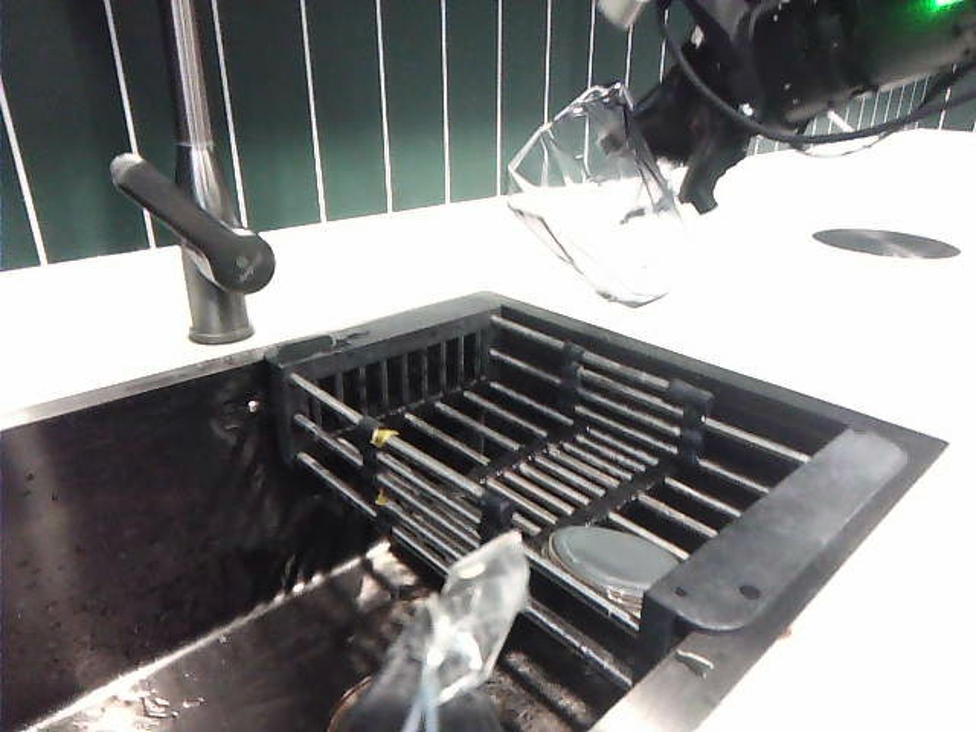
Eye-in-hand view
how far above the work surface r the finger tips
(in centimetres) 13.1 centimeters.
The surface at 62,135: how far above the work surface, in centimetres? 14.6 centimeters.
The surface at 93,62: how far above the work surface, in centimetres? 19.3 centimeters.
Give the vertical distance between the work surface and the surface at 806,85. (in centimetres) 19.3 centimeters.
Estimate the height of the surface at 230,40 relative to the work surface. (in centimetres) 20.9 centimeters.
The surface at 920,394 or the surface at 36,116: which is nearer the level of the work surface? The surface at 920,394.
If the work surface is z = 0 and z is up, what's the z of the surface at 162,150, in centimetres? 13.0 centimeters.
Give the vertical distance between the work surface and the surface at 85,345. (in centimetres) 0.0 centimeters.
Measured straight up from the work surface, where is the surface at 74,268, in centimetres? 5.2 centimeters.
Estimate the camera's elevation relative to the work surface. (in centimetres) 20.5 centimeters.
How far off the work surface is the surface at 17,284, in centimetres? 4.8 centimeters.
